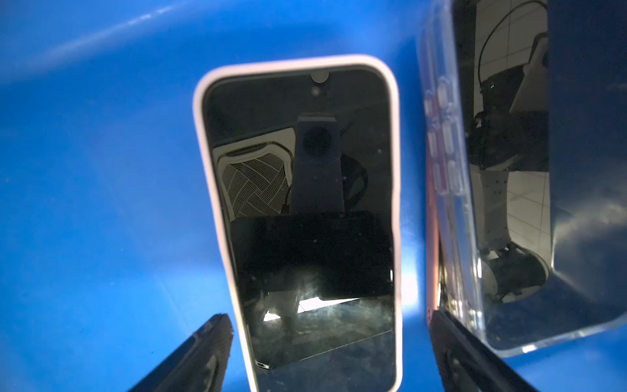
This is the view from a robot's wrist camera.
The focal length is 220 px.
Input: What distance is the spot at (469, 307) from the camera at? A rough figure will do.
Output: about 10 centimeters
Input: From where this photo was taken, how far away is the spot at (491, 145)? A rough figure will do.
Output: about 10 centimeters
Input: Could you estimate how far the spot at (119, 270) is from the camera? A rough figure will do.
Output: about 11 centimeters
